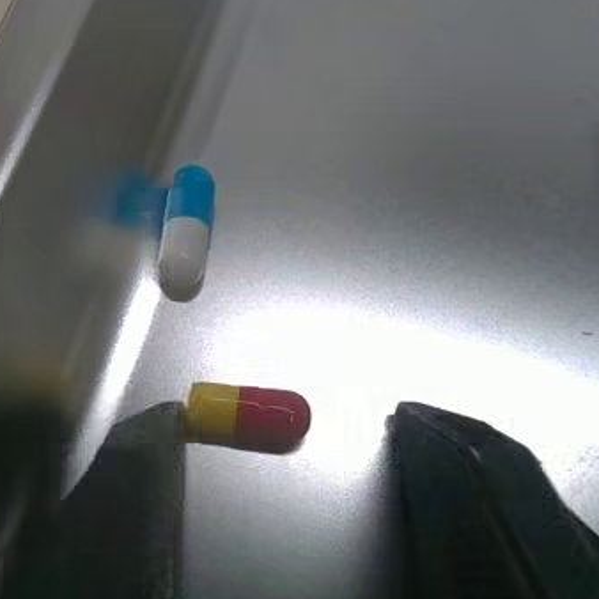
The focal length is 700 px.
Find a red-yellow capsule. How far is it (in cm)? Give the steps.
Pixel: (252, 419)
Edges: (186, 411), (309, 423)
Size in the image = √((309 − 186)² + (423 − 411)²) = 124 px
Physical size ≈ 1.8 cm
Depth = focal length × physical size / size in the image = 700 × 1.8 / 124 = 10.2 cm
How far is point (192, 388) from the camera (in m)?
0.104
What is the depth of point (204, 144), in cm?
12.4
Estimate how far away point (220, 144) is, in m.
0.124
